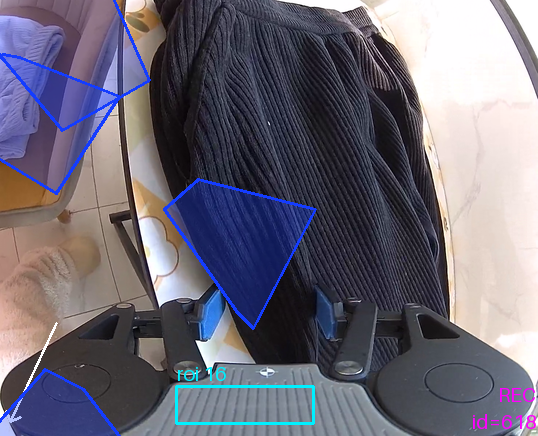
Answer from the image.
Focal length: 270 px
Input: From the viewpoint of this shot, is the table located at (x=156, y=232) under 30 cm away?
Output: yes
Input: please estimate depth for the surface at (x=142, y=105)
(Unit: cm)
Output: 13.4
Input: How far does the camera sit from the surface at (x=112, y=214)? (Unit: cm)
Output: 67.8
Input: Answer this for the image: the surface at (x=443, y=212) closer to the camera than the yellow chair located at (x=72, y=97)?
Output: no
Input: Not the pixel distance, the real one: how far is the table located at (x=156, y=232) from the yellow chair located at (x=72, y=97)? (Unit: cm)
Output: 22.9
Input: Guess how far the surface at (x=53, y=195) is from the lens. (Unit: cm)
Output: 25.9
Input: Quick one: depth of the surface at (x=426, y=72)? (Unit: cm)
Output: 49.2
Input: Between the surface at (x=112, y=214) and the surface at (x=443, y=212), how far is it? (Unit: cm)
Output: 82.7
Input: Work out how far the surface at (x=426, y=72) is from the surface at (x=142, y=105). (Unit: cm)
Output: 63.1
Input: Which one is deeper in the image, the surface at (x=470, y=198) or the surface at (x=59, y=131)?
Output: surface at (x=470, y=198)
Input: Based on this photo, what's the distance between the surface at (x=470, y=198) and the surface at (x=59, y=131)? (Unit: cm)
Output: 72.8
